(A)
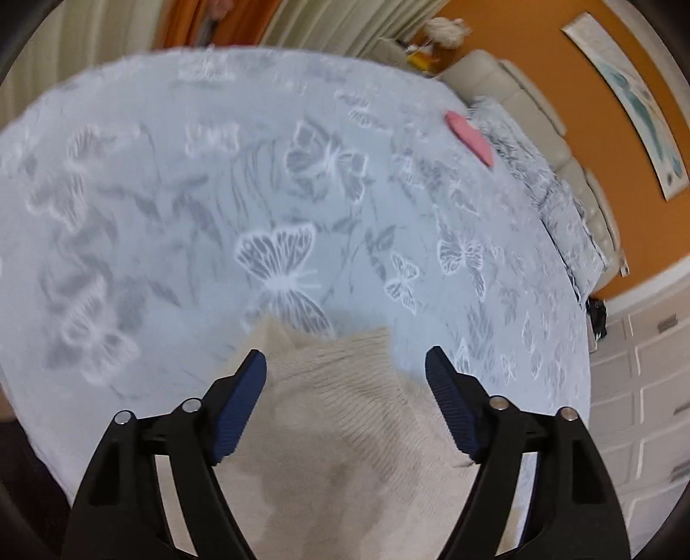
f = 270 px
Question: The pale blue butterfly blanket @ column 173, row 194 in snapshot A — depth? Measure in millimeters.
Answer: 187 mm or so.

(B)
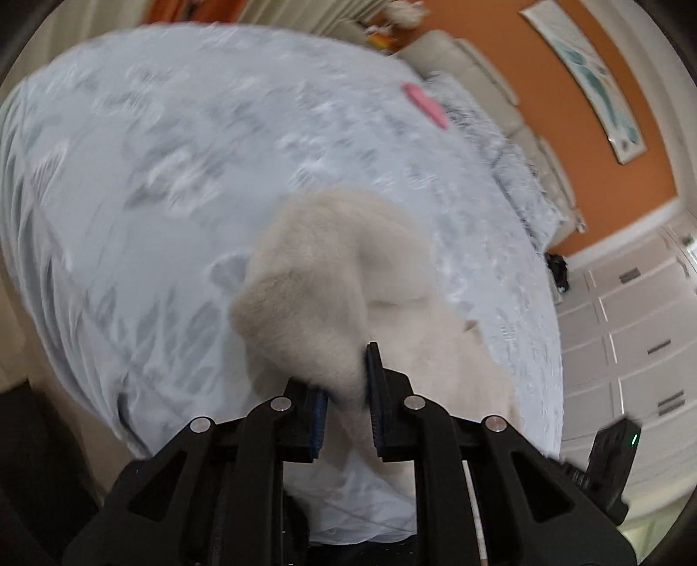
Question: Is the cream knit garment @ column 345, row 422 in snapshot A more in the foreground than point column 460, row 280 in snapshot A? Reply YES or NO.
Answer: YES

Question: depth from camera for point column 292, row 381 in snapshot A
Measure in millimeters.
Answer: About 183 mm from the camera.

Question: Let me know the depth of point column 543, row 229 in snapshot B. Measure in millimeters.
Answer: The camera is 1299 mm from point column 543, row 229 in snapshot B.

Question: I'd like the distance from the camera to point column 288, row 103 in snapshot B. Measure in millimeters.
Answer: I'd say 319 mm.

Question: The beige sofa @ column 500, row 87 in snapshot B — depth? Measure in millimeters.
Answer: The camera is 1223 mm from the beige sofa @ column 500, row 87 in snapshot B.

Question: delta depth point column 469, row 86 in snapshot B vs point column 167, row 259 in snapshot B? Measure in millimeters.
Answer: It's 1087 mm farther away.

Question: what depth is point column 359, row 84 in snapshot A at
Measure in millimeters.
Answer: About 485 mm from the camera.

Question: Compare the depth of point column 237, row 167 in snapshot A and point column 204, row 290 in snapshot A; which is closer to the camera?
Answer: Point column 204, row 290 in snapshot A, I think.

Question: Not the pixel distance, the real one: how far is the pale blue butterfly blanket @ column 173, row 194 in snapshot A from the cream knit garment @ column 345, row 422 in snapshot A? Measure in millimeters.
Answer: My estimate is 240 mm.

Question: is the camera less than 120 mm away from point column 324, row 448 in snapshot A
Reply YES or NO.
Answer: NO

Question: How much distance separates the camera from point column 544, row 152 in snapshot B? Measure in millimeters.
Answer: Around 1349 mm.

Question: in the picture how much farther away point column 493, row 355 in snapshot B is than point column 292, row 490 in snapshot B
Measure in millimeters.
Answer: Depth difference is 261 mm.

